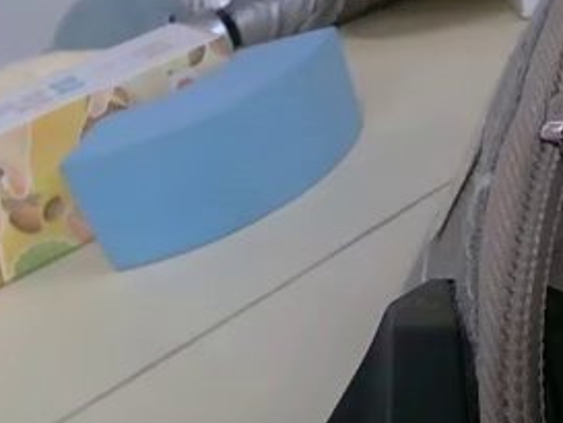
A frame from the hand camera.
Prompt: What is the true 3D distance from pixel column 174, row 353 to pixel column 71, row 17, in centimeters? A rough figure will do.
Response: Approximately 33 cm.

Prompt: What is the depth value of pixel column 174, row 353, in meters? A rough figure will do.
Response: Approximately 0.27 m.

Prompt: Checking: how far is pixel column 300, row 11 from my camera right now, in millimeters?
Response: Approximately 519 mm.

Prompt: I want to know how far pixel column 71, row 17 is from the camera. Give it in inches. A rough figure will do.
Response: Approximately 21 in.

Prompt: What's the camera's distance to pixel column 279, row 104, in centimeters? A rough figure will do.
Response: Approximately 34 cm.

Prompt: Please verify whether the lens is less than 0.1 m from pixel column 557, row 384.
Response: Yes.

